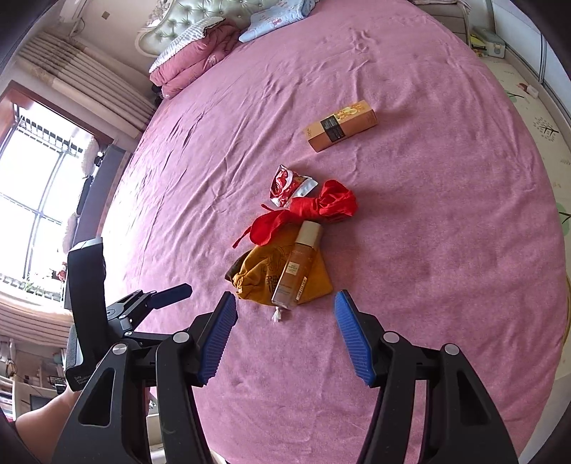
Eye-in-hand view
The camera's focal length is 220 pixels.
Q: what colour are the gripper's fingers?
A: black
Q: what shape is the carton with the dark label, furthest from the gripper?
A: it's a long rectangular box.
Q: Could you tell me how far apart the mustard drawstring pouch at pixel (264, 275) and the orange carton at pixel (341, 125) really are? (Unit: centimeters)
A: Approx. 26.6 cm.
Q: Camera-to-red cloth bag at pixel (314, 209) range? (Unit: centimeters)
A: Approx. 29.1 cm.
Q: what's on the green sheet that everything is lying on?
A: the sheet is pink, not green
